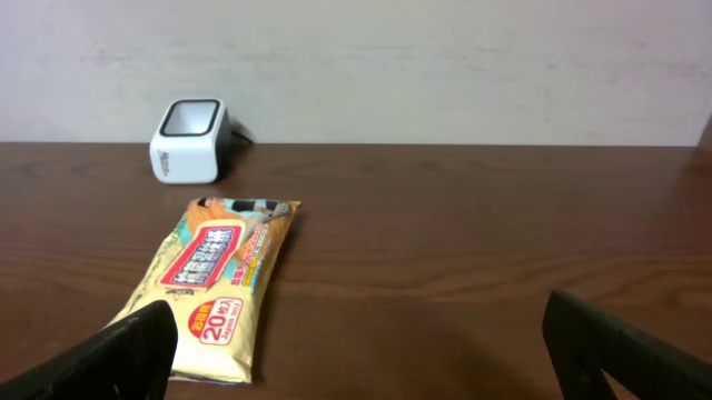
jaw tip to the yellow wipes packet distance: 0.228 m
